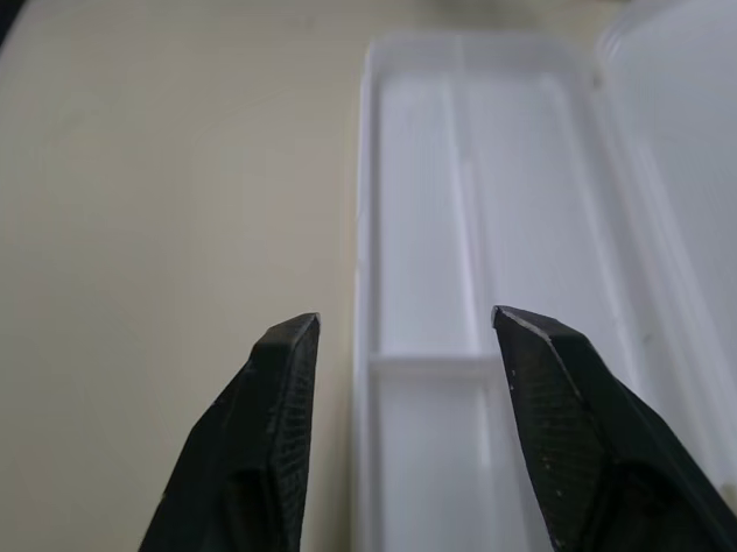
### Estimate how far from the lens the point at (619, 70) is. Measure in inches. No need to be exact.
It's about 7 in away.

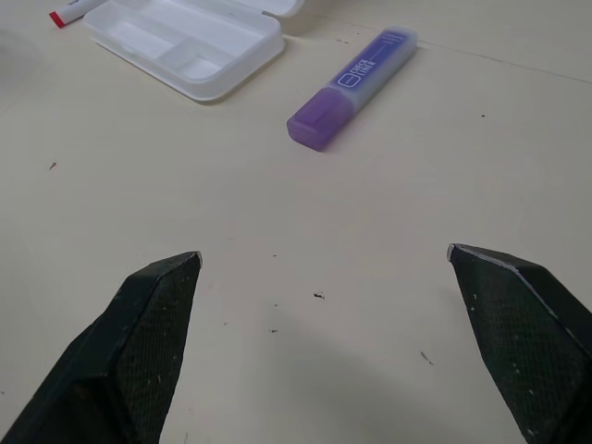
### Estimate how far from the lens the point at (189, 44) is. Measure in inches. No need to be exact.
It's about 12 in away.

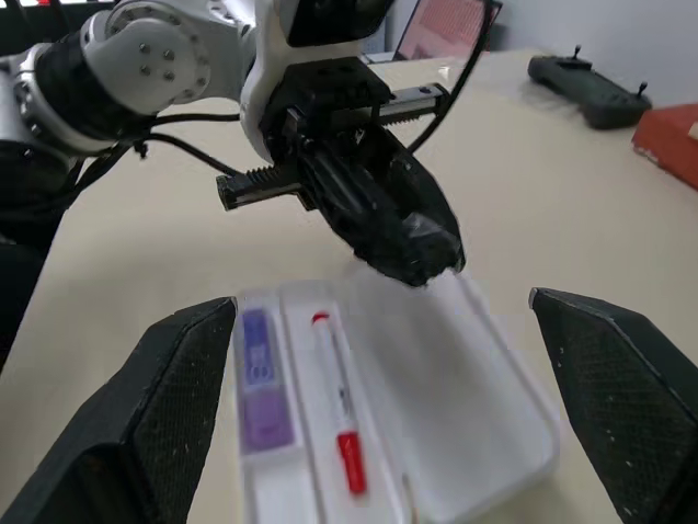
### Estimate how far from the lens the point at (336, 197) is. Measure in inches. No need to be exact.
It's about 7 in away.

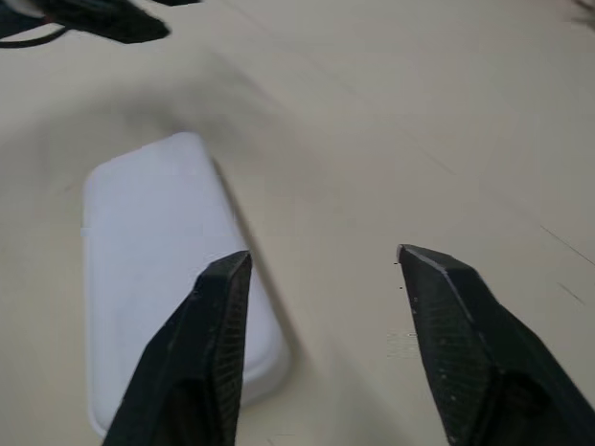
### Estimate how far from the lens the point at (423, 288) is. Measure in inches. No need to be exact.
It's about 3 in away.

